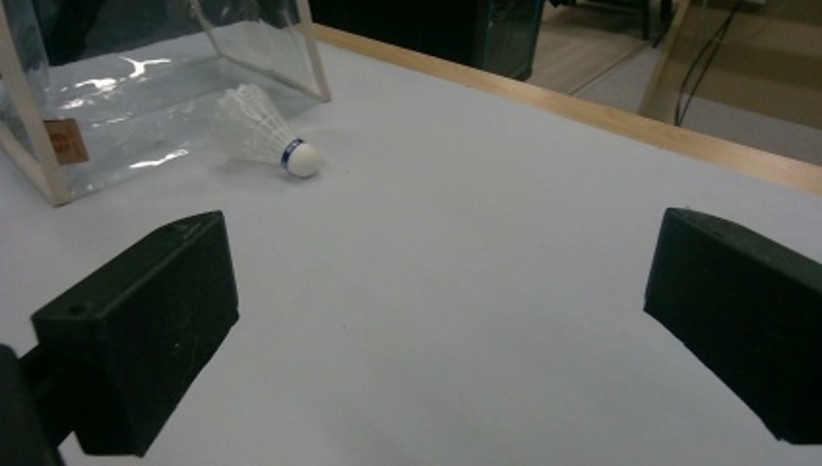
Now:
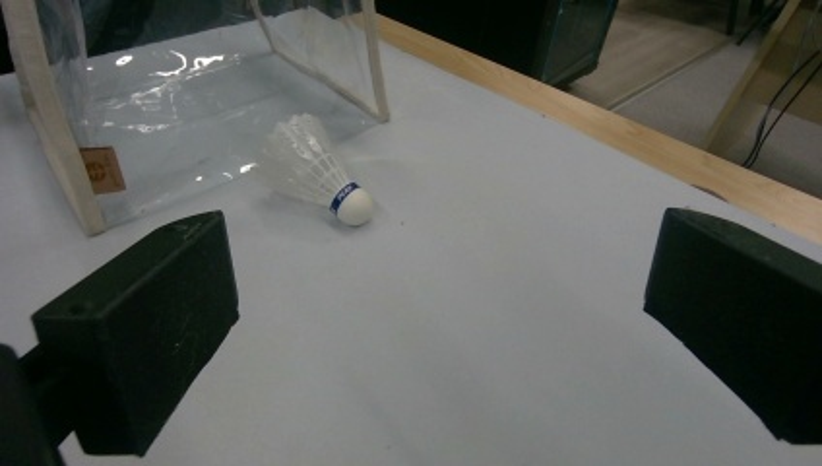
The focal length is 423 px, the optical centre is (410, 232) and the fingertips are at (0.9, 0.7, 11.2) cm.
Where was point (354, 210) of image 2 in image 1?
[302, 162]
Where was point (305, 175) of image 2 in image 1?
[255, 135]
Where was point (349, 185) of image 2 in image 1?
[296, 140]
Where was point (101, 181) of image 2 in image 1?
[65, 152]
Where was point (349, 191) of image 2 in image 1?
[296, 145]
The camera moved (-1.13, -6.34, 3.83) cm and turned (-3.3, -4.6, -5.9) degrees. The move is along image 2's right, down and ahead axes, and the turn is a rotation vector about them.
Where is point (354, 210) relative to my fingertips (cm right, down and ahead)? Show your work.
Match in image 1: (302, 162)
Lens distortion: small
Corrected for the turn = (302, 162) rotated by (3.3, 4.6, 5.9) degrees = (345, 129)
Parallax in y = 129 − 210 = -81 px
Pixels from centre = 129 − 232 = -103 px
Depth = (focal length × move down − pixels from centre × move ahead) ÷ parallax = (423 × (-6.34) − (-103) × 3.83) ÷ (-81) = (-2681.82 − (-394.49)) ÷ (-81) = -2287.33 ÷ (-81) = 28.2 cm
Right of the camera = (x − centre x) × depth ÷ focal length = (354 − 410) × 28.2 ÷ 423 = -3.7 cm
Down from the camera = (y − centre y) × depth ÷ focal length = (210 − 232) × 28.2 ÷ 423 = -1.5 cm
From the fingertips = (right, down, depth) − fingertips = (-3.7, -1.5, 28.2) − (0.9, 0.7, 11.2) = (-4.6, -2.2, 17.0) cm
Between the fingers? no
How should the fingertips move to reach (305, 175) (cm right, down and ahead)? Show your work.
Match in image 1: (255, 135)
Lens distortion: small
Corrected for the turn = (255, 135) rotated by (3.3, 4.6, 5.9) degrees = (302, 98)
Parallax in y = 98 − 175 = -77 px
Pixels from centre = 98 − 232 = -134 px
Depth = (focal length × move down − pixels from centre × move ahead) ÷ parallax = (423 × (-6.34) − (-134) × 3.83) ÷ (-77) = (-2681.82 − (-513.22)) ÷ (-77) = -2168.6 ÷ (-77) = 28.2 cm
Right of the camera = (x − centre x) × depth ÷ focal length = (305 − 410) × 28.2 ÷ 423 = -7.0 cm
Down from the camera = (y − centre y) × depth ÷ focal length = (175 − 232) × 28.2 ÷ 423 = -3.8 cm
From the fingertips = (right, down, depth) − fingertips = (-7.0, -3.8, 28.2) − (0.9, 0.7, 11.2) = (-7.9, -4.5, 17.0) cm
Between the fingers? no
